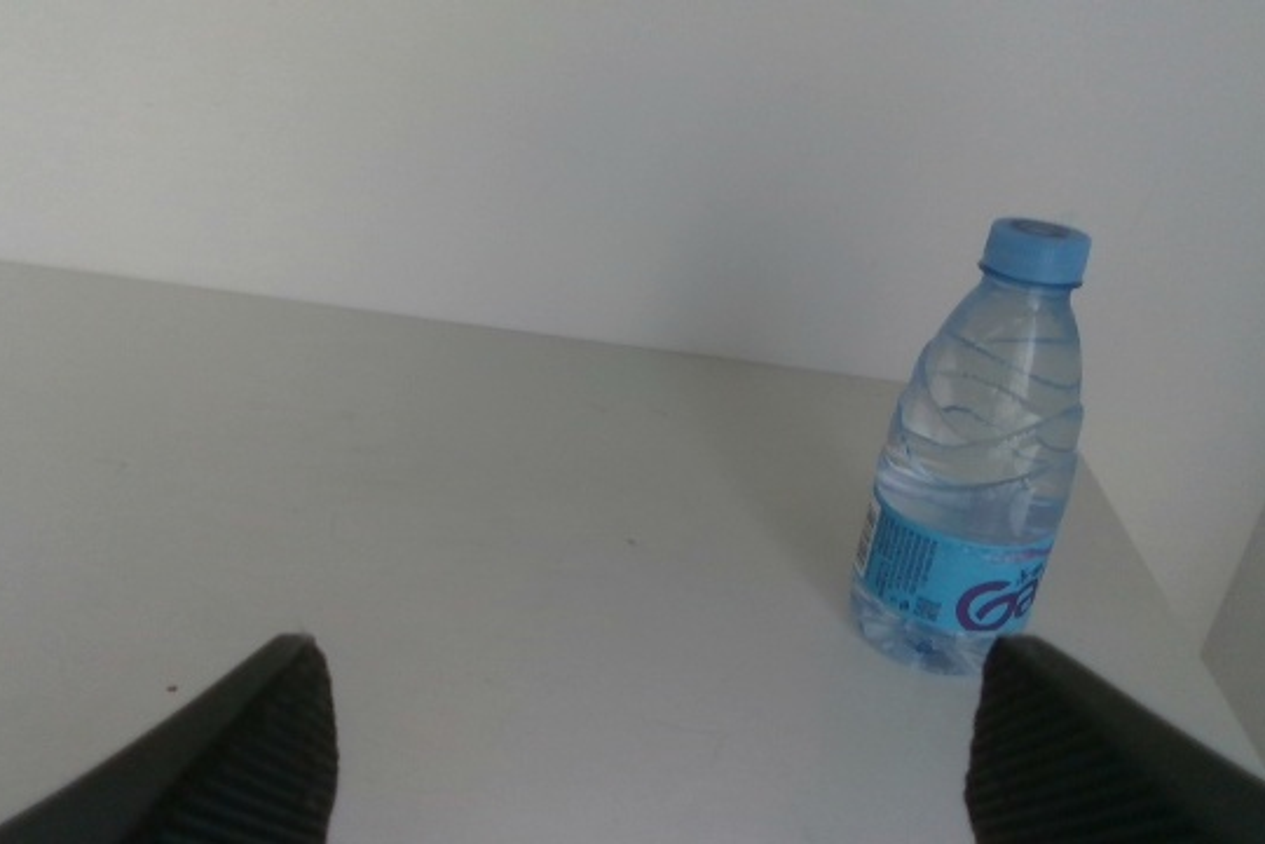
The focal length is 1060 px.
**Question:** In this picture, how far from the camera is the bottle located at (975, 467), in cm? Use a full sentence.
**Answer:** From the lens, the bottle located at (975, 467) is about 35.0 centimeters away.

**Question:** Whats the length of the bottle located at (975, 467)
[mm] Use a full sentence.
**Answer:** The maximum extent of the bottle located at (975, 467) is roughly 160 millimeters.

